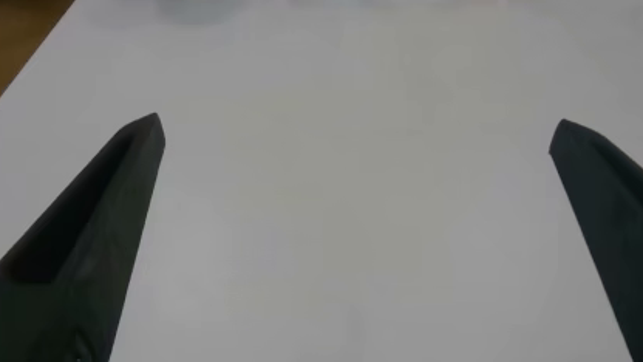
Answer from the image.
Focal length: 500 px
### How far into the scene is the spot at <300, 223>, counting from the camera? Roughly is fine.
0.29 metres

### Let me know the depth of the spot at <173, 240>. Roughly is fine.
0.28 metres

### From this vantage point, how far off is the spot at <507, 257>? Roughly is fine.
0.27 metres

### In this picture, how far from the camera is the spot at <515, 67>? Roughly is fine.
0.39 metres

### Need depth of the spot at <210, 223> from the camera. Roughly is fine.
0.29 metres

### At what distance from the camera does the spot at <214, 81> appear? Roughly is fine.
0.38 metres

### is the spot at <543, 300> further away than 0.2 metres from cam
Yes

